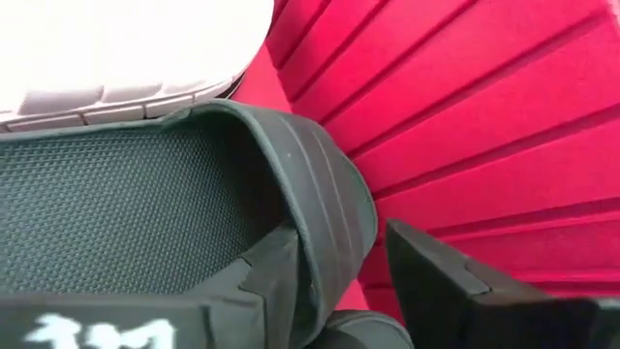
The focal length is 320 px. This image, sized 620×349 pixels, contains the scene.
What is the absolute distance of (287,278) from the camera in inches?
3.14

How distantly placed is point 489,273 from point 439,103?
0.381 feet

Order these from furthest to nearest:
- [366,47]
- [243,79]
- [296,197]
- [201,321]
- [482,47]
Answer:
1. [243,79]
2. [366,47]
3. [482,47]
4. [296,197]
5. [201,321]

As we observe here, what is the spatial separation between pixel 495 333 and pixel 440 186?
0.424 feet

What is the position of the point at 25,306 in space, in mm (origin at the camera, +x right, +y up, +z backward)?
(-32, -14, -35)

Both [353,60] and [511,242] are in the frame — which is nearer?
[511,242]

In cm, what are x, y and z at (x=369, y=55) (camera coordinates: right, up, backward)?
(3.5, 7.2, -18.8)

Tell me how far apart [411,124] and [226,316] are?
6.37 inches

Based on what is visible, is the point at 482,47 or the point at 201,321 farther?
the point at 482,47

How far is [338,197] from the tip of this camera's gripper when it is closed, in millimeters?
37

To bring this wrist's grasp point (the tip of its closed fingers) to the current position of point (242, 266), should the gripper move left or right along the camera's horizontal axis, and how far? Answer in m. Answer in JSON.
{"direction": "left", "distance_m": 0.026}

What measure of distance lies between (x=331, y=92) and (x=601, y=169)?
0.495ft

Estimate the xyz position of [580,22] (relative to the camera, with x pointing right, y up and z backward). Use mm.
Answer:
(97, 56, -113)

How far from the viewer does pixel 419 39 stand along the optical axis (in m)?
0.16

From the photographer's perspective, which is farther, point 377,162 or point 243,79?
point 243,79

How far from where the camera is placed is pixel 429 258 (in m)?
0.07

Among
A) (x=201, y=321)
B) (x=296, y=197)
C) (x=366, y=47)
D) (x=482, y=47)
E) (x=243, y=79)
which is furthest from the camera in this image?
(x=243, y=79)

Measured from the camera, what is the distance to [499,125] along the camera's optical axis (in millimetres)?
142

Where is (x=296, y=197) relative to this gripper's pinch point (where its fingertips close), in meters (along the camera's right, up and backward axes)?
(-0.016, 0.011, -0.001)

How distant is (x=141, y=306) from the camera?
0.03 m

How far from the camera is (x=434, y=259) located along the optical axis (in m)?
0.07

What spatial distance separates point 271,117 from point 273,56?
0.535 feet

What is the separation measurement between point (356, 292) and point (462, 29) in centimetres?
18.8

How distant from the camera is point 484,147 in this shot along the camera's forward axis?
0.15 meters

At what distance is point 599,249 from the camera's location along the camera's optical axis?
0.12 metres

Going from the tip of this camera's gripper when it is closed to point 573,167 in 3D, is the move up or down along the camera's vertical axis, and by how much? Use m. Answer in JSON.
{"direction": "up", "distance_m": 0.022}

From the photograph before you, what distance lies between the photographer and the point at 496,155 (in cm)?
14.6
